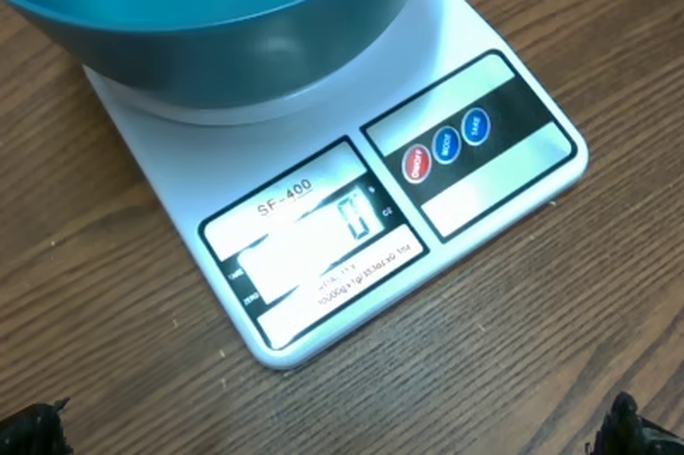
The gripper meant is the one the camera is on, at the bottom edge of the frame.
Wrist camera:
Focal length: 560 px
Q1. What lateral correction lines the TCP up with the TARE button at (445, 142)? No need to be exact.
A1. 0.04 metres right

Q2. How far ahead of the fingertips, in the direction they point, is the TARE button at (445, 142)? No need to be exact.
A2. about 0.14 metres

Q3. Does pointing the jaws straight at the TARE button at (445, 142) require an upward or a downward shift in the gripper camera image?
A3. up

